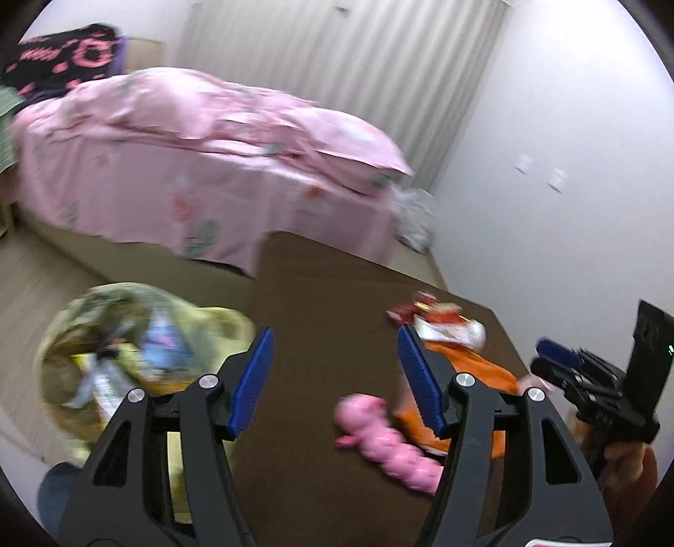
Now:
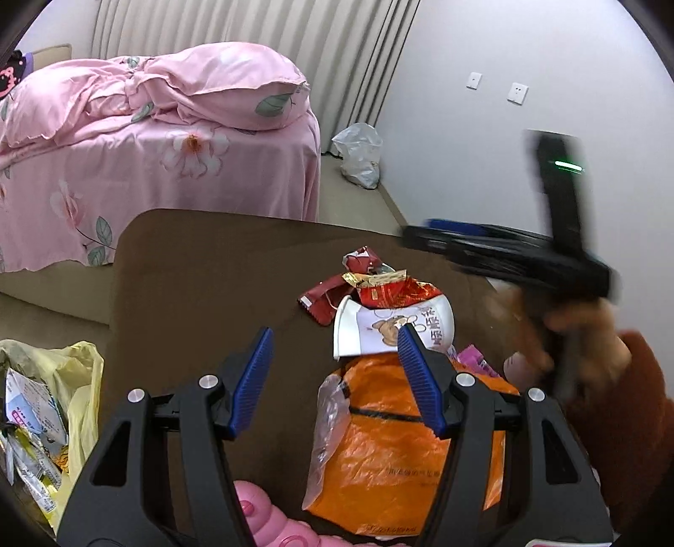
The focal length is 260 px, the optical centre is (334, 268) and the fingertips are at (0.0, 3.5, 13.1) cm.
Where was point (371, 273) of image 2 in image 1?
[434, 305]
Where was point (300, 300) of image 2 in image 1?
[389, 315]
